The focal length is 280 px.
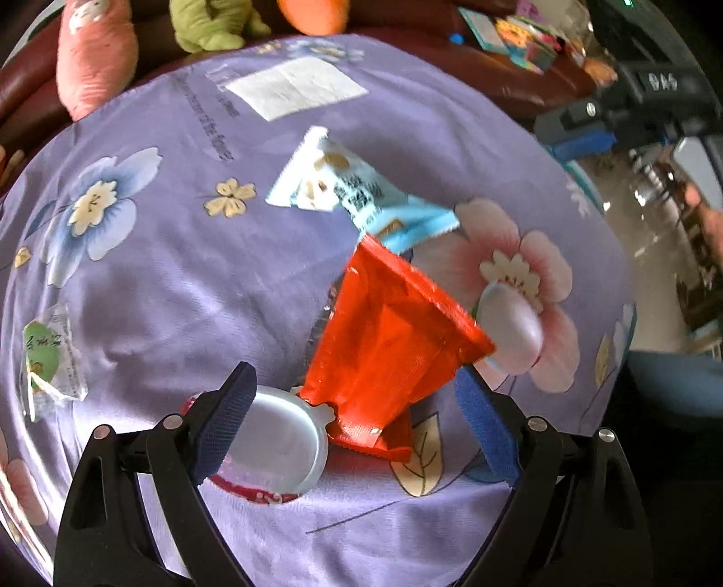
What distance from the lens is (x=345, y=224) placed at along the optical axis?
0.185 meters

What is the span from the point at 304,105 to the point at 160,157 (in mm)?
158

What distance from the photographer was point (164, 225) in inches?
6.63

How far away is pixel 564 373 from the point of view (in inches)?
6.38

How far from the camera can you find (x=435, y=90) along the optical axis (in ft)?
0.951

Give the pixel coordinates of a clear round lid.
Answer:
[280, 444]

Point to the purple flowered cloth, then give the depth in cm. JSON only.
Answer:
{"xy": [180, 280], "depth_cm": 15.4}

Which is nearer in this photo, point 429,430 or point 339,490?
point 339,490

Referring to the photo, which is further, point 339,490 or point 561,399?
point 561,399

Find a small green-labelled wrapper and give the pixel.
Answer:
[45,356]

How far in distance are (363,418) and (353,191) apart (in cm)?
11.5

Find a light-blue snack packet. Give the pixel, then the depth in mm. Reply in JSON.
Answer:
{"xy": [357, 189], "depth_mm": 145}

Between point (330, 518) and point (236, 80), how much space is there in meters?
0.455

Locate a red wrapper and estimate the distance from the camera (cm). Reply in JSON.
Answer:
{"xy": [388, 347], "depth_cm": 11.7}

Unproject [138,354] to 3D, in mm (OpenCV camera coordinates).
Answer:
(-133, 37, 130)

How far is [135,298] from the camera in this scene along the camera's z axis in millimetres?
144

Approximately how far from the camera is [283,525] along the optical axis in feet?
0.351

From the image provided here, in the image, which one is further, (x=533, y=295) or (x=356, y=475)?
(x=533, y=295)

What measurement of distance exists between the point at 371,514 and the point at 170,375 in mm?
136

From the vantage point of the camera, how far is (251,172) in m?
0.196

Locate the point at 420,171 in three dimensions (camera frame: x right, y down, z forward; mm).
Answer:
(57, -105, 217)

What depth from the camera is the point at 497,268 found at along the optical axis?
0.614ft
